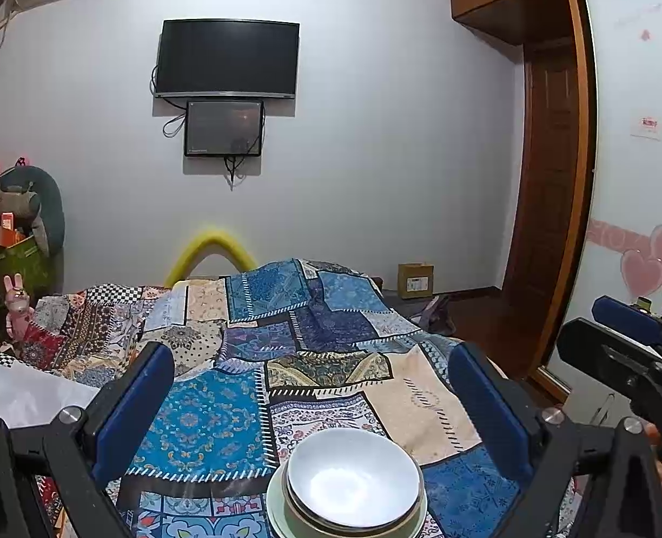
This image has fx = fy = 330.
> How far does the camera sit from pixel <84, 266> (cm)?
148.9
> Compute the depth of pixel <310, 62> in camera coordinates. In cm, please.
153.9
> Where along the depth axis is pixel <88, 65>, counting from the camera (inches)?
45.5
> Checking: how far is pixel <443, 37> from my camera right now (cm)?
169.6
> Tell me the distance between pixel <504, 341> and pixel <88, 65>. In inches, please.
115.0
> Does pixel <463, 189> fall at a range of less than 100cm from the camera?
No.
